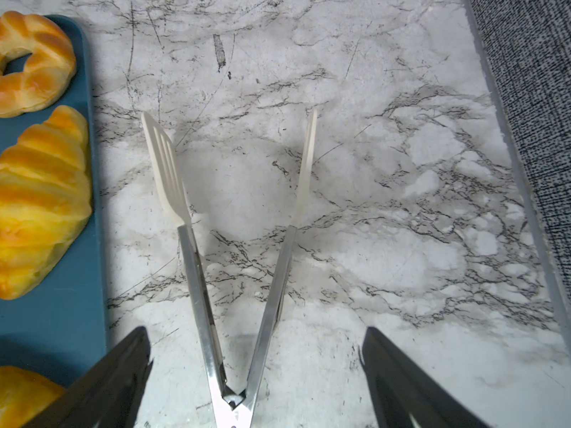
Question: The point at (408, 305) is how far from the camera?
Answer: Around 222 millimeters

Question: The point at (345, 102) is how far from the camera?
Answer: Around 254 millimeters

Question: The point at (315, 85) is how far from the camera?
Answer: Around 254 millimeters

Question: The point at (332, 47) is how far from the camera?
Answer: Around 266 millimeters

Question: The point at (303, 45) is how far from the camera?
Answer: Around 262 millimeters

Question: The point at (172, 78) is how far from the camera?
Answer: Around 234 millimeters

